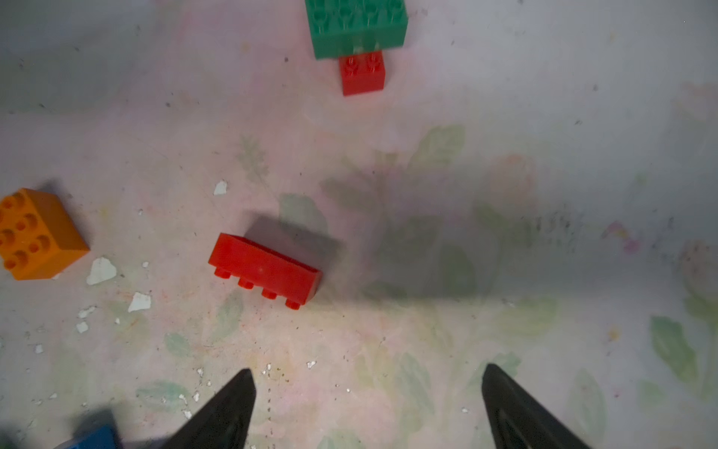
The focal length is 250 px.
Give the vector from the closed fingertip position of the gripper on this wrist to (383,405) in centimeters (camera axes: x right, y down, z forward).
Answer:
(1.4, 6.3, 8.3)

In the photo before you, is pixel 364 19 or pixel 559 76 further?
pixel 559 76

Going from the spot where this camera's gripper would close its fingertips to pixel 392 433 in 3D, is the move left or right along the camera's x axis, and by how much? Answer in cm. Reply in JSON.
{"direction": "right", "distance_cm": 2.0}

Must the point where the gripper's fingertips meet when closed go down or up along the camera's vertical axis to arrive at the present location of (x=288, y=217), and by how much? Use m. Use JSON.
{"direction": "up", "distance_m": 0.061}

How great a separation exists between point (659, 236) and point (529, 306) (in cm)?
11.6

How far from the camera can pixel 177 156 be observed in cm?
18.8

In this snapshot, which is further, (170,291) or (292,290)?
(170,291)

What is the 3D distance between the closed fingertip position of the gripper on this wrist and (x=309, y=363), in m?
0.098

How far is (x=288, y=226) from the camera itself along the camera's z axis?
0.186 meters

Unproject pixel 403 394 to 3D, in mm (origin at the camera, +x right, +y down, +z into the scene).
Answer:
(29, 107, 179)

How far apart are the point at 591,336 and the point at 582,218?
8.2 cm

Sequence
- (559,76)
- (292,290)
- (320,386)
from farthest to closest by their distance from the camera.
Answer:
(559,76) > (320,386) > (292,290)

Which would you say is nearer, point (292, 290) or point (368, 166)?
point (292, 290)

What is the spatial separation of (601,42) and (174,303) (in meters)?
0.380

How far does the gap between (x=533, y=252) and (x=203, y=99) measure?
0.272m

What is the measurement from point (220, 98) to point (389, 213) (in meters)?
0.153

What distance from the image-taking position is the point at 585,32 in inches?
8.09

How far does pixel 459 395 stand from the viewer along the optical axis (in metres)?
0.180

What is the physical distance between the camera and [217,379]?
176 millimetres

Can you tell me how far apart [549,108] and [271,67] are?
22.0 centimetres

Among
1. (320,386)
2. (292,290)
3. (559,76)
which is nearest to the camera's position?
(292,290)

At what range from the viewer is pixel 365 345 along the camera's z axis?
0.181 metres

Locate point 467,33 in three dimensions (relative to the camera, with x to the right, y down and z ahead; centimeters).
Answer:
(8.4, -14.8, 20.2)

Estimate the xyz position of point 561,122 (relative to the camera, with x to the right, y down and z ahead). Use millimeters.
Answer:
(157, -81, 199)

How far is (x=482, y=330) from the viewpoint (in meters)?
0.184

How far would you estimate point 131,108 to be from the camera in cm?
19.0

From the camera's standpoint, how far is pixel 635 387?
0.606ft
